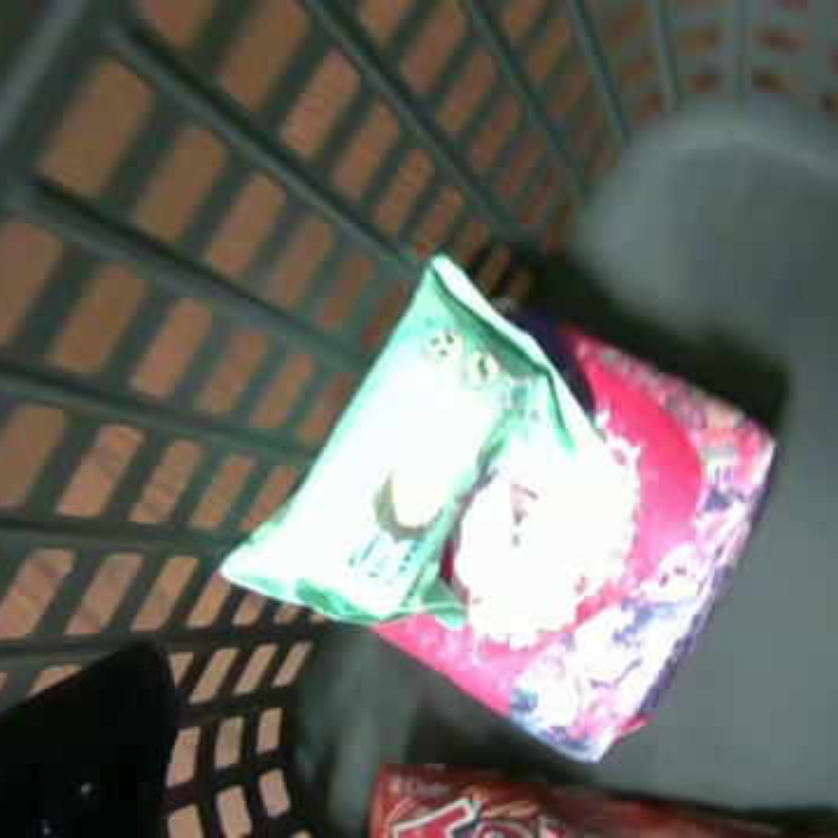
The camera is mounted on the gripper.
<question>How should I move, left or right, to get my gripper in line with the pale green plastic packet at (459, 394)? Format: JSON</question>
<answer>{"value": "left"}</answer>
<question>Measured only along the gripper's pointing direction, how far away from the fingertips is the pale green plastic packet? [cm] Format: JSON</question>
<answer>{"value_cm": 14.8}</answer>
